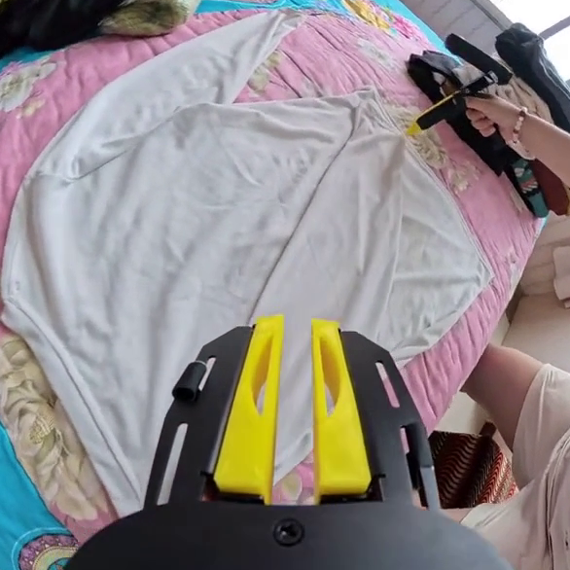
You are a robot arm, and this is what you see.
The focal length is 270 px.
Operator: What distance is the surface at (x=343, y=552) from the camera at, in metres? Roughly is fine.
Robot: approx. 0.04 metres
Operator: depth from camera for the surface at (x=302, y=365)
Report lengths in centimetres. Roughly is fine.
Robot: approx. 23 centimetres
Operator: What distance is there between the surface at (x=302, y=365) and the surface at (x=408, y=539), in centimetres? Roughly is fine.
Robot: approx. 20 centimetres
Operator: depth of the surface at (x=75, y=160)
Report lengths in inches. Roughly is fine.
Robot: approx. 9 inches
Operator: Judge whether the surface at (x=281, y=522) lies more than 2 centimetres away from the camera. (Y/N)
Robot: Y
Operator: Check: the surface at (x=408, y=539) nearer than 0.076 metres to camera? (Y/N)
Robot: Y
